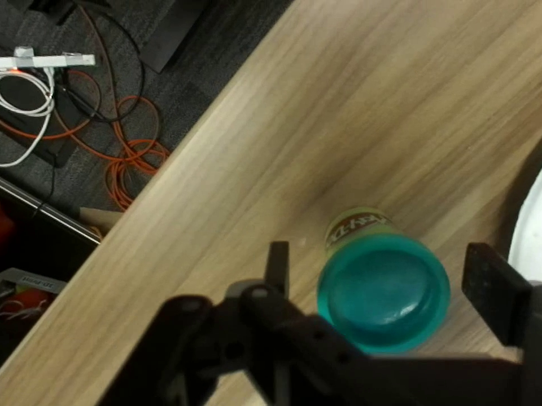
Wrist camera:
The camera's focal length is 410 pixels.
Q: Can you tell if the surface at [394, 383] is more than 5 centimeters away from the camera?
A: Yes.
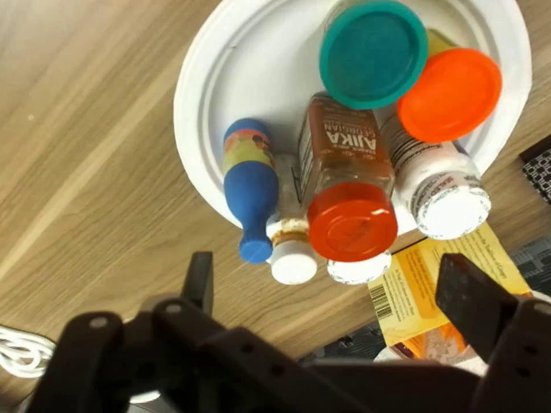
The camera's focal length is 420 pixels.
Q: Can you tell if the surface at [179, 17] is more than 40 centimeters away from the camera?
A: No.
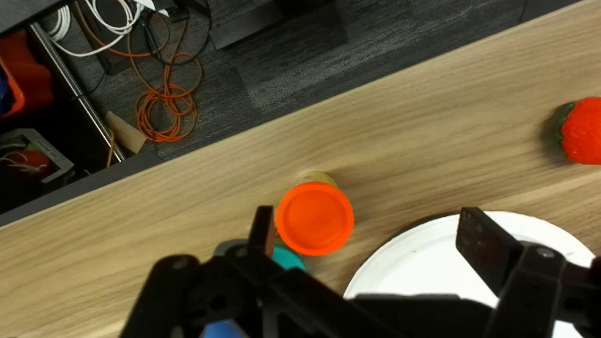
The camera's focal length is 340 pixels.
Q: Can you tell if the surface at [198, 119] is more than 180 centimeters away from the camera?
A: No.
